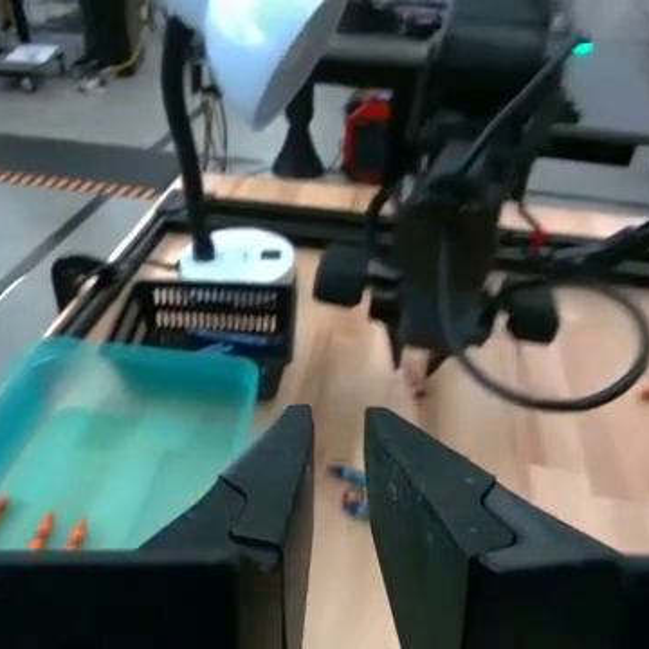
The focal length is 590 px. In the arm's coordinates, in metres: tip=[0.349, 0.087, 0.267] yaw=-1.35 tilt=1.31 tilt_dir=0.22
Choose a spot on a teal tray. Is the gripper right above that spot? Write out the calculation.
Teal tray: at (109, 433)
Spot straight below the gripper: below the image
Gap right in the image: about -0.154 m
Gap up in the image: about 0.253 m
Image right, in the arm's axes = (cos(yaw), sin(yaw)) = (cos(-1.35), sin(-1.35)) = (0.219, -0.976)
Image up, in the arm's axes = (-sin(yaw), cos(yaw)) = (0.976, 0.219)
Move = gap right * image right + gap up * image up = -0.154 * (0.219, -0.976) + 0.253 * (0.976, 0.219) = (0.213, 0.206) m
New position = tip + move = (0.349, 0.087) + (0.213, 0.206) = (0.562, 0.293) m
Distance to move = sqrt(0.213^2 + 0.206^2) = 0.296 m
Lined up (within 0.02 m)? 0.296 >= 0.02, so no
